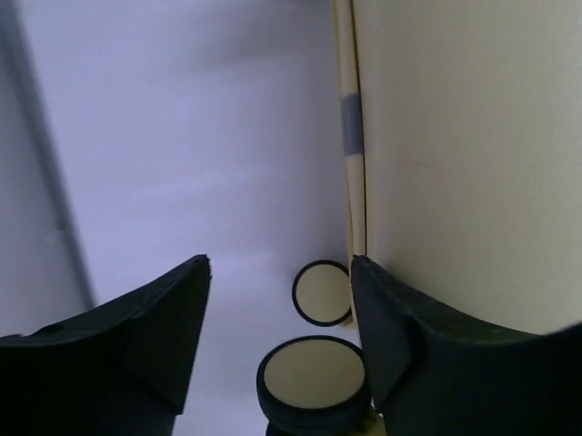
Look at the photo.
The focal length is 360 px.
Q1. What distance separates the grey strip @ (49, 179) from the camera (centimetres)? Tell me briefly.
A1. The depth is 39.7 cm.

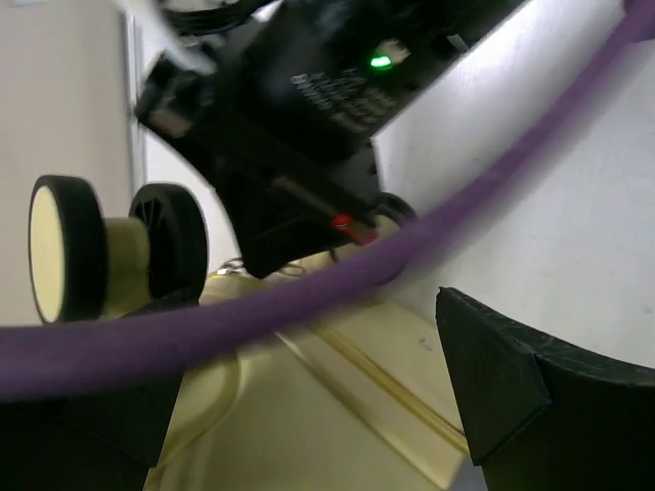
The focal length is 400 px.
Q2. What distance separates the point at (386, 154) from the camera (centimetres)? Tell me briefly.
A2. The depth is 29.1 cm.

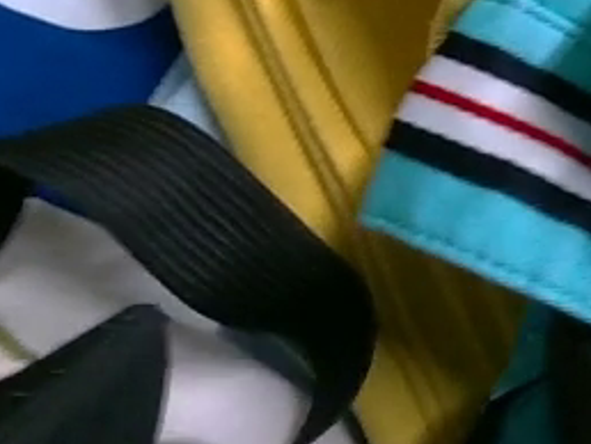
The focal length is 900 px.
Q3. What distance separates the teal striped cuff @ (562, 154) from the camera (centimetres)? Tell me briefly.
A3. The depth is 11.4 cm.

